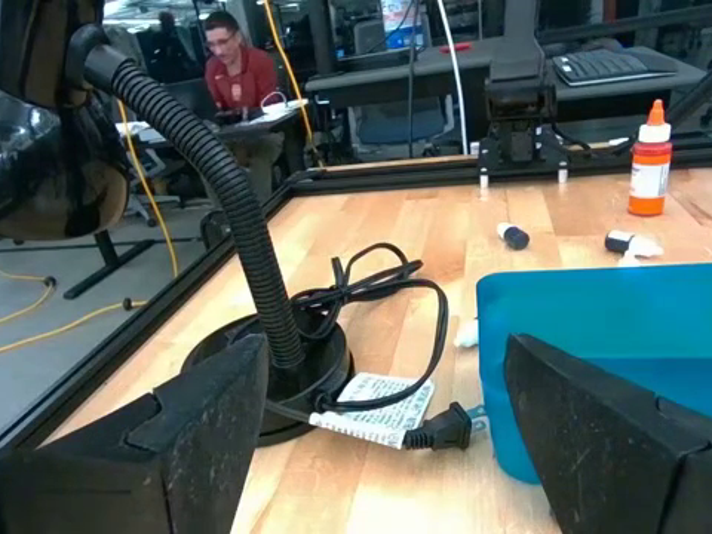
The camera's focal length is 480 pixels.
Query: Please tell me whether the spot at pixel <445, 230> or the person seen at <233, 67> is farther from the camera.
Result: the person seen at <233, 67>
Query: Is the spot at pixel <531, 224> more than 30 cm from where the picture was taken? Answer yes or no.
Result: yes
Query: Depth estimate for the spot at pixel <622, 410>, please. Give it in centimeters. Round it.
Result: about 7 cm
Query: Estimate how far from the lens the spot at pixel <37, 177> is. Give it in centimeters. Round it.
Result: about 28 cm
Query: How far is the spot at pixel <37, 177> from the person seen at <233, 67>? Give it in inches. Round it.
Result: about 99 in
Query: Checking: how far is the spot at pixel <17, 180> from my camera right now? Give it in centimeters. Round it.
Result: about 27 cm
